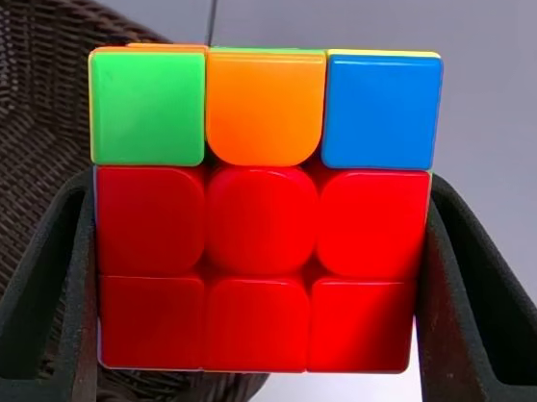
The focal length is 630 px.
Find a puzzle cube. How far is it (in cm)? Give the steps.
Pixel: (261, 223)
Endpoints: (96, 205), (425, 213)
Size in the image = sqrt((425 - 96)^2 + (213 - 205)^2) = 329 px
Actual size: about 6.0 cm
Depth = focal length * actual size / size in the image = 630 * 6.0 / 329 = 11.5 cm
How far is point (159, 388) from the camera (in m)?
0.343
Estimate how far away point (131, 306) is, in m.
0.119
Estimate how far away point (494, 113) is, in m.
0.286
